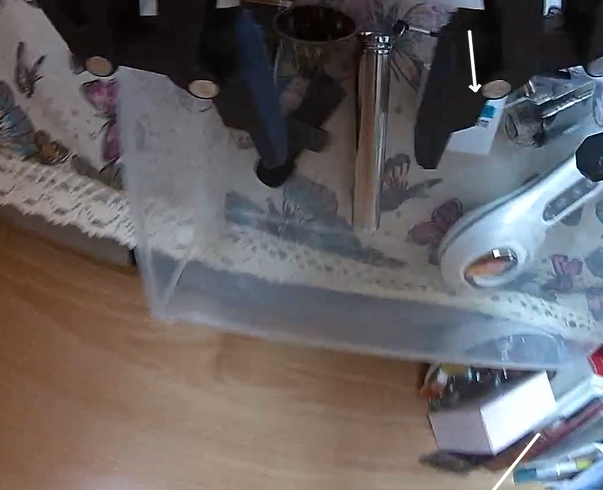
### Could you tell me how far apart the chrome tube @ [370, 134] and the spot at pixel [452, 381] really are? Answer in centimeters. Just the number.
18.3

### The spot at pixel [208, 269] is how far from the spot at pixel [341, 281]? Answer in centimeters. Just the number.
8.3

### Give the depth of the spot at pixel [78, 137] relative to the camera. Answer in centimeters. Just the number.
19.0

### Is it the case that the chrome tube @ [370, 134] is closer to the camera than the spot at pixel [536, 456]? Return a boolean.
True

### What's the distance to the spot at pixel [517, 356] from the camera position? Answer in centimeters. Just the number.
18.7

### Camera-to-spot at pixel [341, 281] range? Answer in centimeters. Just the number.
22.5

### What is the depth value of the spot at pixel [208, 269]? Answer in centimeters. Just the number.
21.0

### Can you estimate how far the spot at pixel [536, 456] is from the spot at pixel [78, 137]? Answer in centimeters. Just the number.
38.5

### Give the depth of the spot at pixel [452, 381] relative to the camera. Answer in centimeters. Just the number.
23.1

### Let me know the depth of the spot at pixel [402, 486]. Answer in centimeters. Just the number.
21.2

